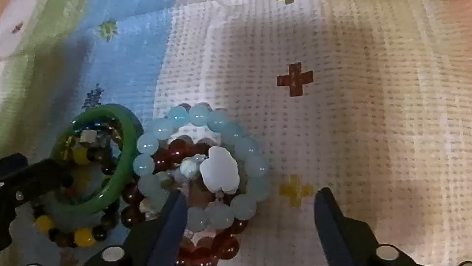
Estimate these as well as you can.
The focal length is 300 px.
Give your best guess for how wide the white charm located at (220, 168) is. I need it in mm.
About 17 mm.
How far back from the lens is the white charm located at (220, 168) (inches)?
About 5.2 in.
